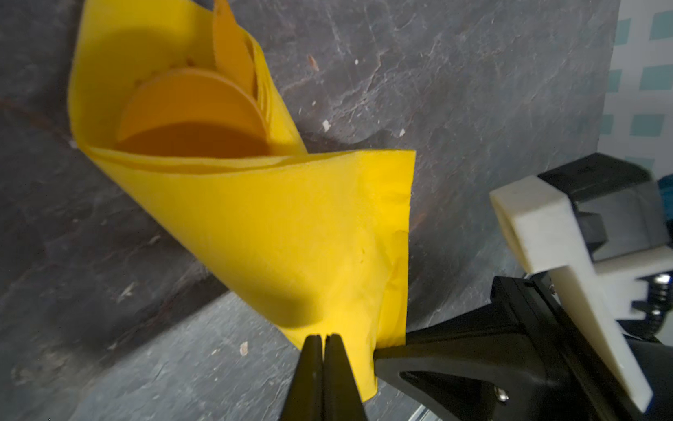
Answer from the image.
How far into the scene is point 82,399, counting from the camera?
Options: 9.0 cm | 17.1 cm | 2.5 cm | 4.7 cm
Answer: 9.0 cm
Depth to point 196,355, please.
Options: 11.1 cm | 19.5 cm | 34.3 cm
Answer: 11.1 cm
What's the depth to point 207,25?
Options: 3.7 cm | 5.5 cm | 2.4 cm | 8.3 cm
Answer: 8.3 cm
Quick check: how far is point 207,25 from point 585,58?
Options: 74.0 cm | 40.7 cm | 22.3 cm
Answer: 40.7 cm
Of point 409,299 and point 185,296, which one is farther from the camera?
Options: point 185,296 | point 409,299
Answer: point 409,299
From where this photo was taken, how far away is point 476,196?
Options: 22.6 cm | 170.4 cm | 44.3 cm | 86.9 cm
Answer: 22.6 cm
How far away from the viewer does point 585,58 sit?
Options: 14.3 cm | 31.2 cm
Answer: 31.2 cm
